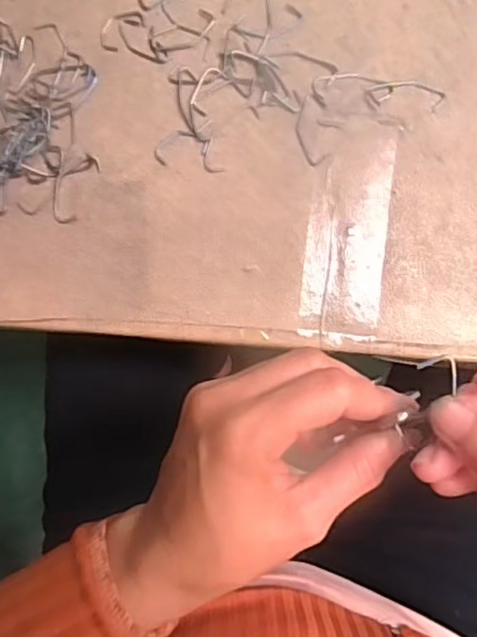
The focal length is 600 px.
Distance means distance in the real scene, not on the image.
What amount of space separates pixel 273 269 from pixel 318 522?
161 millimetres

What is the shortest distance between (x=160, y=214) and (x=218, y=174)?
4.2 centimetres

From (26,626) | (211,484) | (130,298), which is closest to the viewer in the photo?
(211,484)

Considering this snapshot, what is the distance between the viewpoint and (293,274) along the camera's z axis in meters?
0.354

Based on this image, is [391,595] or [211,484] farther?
[391,595]

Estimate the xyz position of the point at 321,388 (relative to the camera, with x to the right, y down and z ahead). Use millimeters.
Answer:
(30, 25, 226)

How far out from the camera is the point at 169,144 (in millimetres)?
355

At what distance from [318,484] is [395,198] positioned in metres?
0.190

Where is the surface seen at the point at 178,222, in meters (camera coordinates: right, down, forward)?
(-0.036, -0.057, 0.353)

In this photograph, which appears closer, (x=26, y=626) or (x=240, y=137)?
(x=26, y=626)

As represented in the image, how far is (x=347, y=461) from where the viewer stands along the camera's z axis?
0.238m

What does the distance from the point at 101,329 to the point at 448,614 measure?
0.934 feet

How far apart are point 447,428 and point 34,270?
0.246m

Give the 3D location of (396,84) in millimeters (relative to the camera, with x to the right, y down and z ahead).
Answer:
(92, -138, 359)

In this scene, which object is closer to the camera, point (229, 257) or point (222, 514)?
point (222, 514)

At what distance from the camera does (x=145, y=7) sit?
35.9cm

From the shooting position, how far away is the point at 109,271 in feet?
1.149

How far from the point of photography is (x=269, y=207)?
0.355 metres

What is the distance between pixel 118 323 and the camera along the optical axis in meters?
0.350

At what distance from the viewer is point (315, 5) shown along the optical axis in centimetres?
36.0

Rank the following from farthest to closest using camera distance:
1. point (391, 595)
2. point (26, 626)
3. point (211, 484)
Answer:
point (391, 595), point (26, 626), point (211, 484)

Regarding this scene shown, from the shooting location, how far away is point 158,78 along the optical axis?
1.171 feet

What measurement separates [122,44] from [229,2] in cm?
6.9
